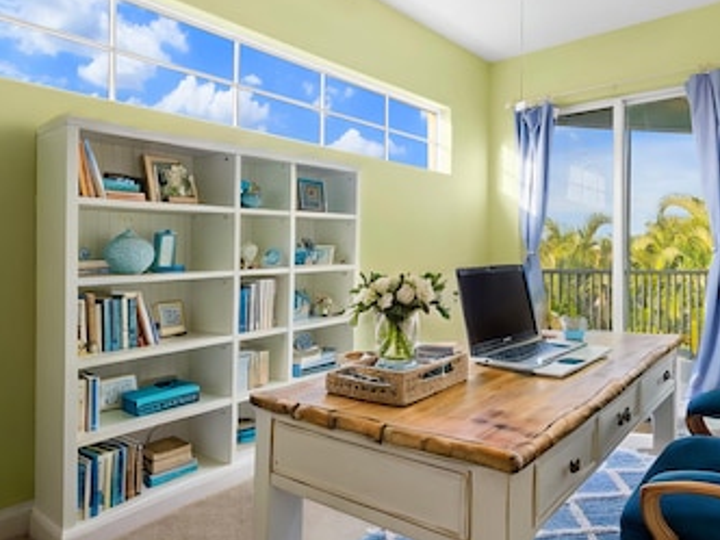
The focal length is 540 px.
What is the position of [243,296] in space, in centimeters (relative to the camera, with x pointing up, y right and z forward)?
(-12, -53, 295)

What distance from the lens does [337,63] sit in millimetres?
3621

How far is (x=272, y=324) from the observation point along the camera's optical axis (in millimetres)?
3098

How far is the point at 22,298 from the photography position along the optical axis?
8.39ft

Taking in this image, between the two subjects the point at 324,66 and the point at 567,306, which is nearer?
the point at 324,66

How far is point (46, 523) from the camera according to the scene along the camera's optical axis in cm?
248

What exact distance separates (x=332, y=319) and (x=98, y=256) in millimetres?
1207

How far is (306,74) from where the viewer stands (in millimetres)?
3561

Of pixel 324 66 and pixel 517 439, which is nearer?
pixel 517 439

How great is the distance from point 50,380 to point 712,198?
152 inches

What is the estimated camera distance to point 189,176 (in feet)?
9.43

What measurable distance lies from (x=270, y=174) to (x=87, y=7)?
3.49 ft

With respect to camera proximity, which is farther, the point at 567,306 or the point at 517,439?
the point at 567,306

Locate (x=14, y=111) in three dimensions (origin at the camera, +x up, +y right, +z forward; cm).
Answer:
(64, -130, 249)

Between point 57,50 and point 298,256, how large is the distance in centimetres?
144

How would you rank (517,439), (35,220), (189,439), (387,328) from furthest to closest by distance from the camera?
(189,439), (35,220), (387,328), (517,439)

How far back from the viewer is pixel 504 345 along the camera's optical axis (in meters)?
1.94

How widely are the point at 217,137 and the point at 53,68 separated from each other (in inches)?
28.6

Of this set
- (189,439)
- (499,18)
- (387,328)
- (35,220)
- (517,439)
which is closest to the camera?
(517,439)

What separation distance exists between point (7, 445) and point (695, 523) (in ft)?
8.34

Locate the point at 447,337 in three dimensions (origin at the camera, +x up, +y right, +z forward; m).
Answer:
(-0.56, 0.78, 4.56)

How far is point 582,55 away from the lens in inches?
163

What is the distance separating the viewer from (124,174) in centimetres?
276
